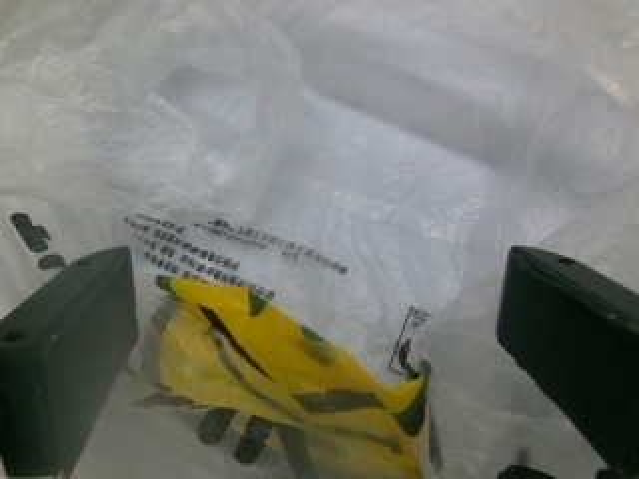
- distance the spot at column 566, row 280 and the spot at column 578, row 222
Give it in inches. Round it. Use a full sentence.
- distance from the spot at column 566, row 280 to the spot at column 578, row 222 is roughly 3 inches
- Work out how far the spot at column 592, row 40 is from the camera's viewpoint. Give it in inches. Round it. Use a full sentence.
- Looking through the camera, the spot at column 592, row 40 is about 8 inches away.
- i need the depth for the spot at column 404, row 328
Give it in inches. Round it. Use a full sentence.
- The range from the camera to the spot at column 404, row 328 is 6 inches.
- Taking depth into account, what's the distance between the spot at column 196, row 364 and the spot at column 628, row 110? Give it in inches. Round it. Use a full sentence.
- The spot at column 628, row 110 lies at a distance from the spot at column 196, row 364 of about 7 inches.
